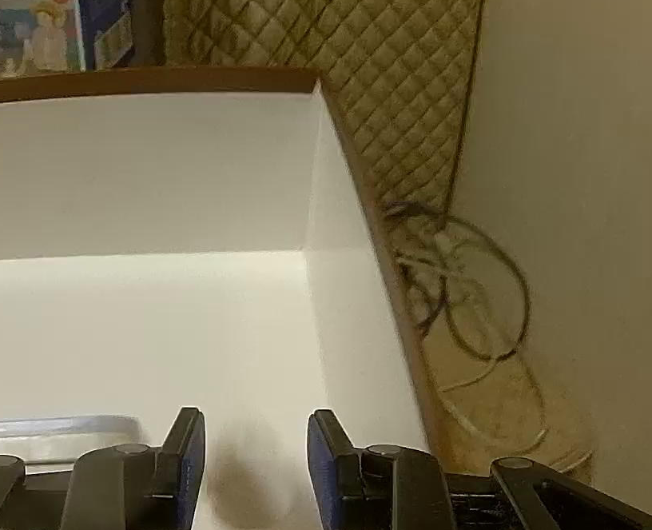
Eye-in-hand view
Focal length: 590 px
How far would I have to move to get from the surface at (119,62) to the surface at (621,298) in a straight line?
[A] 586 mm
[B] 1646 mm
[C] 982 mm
[A] 586 mm
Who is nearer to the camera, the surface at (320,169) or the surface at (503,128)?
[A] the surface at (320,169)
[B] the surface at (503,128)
[A] the surface at (320,169)
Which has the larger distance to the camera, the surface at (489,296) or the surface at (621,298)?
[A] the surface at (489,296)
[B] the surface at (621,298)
[A] the surface at (489,296)
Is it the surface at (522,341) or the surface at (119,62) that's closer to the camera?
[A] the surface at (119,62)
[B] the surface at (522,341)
[A] the surface at (119,62)
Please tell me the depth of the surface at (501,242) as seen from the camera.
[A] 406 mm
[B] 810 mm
[B] 810 mm
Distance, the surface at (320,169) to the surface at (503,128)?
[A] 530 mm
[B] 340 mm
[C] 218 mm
[A] 530 mm
